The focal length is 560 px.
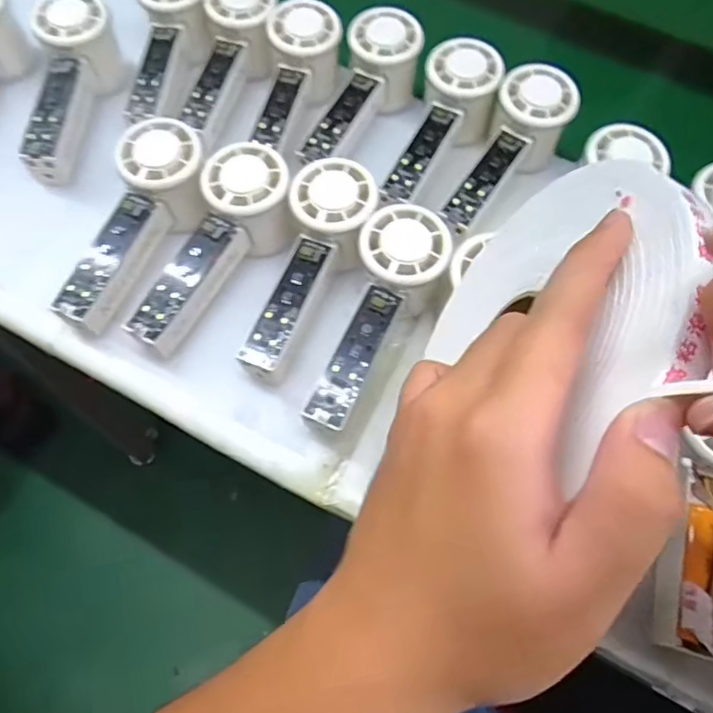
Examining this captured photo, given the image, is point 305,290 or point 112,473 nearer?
point 305,290

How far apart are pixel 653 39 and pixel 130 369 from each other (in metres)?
0.600

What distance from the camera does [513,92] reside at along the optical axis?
1.381ft

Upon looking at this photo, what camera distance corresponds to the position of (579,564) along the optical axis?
0.132 meters

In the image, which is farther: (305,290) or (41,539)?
(41,539)

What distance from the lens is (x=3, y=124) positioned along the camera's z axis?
1.517ft

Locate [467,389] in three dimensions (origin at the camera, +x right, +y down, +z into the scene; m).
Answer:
(0.033, 0.010, 0.168)

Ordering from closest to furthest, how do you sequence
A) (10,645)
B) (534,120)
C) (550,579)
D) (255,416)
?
1. (550,579)
2. (255,416)
3. (534,120)
4. (10,645)

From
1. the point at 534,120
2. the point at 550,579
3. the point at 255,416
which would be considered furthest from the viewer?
the point at 534,120

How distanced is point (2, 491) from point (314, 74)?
37.39 inches

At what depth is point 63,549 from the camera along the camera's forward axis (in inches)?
40.95

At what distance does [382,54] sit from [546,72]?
0.124m

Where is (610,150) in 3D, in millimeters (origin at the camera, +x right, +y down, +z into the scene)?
(178, -144, 394)

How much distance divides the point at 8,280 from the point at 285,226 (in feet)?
0.657

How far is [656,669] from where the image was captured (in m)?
0.305

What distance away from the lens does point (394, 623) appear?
0.514 ft

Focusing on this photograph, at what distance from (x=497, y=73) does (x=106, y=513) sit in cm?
100.9

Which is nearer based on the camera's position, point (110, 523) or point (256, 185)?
point (256, 185)

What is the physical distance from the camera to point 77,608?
3.376ft

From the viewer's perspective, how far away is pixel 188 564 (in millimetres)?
1028

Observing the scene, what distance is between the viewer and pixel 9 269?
40.3 centimetres

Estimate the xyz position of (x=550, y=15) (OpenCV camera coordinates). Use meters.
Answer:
(0.221, -0.389, 0.642)

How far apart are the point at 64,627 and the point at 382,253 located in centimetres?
102.6
